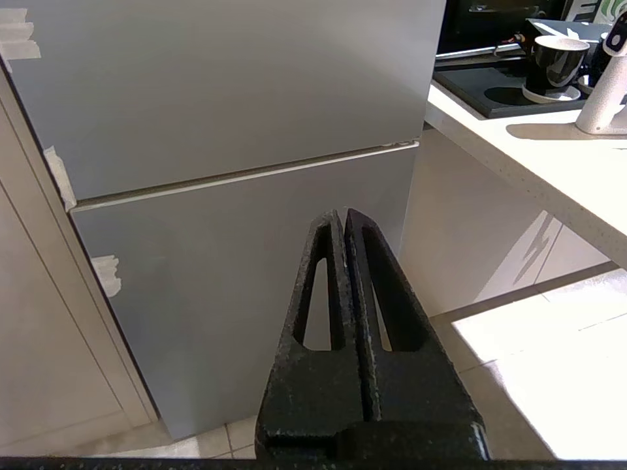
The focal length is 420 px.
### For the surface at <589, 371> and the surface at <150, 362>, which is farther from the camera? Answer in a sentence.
The surface at <589, 371> is farther.

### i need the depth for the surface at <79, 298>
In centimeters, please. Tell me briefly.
Roughly 84 centimetres from the viewpoint.

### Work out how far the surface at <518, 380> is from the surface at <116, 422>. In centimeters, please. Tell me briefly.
Just about 113 centimetres.

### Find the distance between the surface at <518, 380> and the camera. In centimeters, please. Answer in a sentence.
The surface at <518, 380> sits about 124 centimetres away.

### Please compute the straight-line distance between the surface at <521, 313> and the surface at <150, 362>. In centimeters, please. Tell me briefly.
Roughly 117 centimetres.

